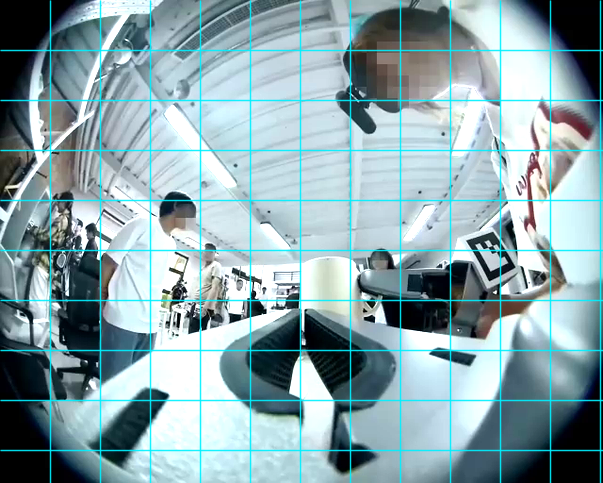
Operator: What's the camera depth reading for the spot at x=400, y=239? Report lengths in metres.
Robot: 3.84
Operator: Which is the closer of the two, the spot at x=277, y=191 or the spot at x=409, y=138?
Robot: spot at x=409, y=138
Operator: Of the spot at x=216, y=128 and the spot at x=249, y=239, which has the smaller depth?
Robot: spot at x=216, y=128
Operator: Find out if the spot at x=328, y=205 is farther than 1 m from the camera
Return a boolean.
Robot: True
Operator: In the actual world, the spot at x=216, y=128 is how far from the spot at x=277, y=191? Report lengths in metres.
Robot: 1.34
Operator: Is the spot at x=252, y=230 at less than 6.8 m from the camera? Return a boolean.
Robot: True
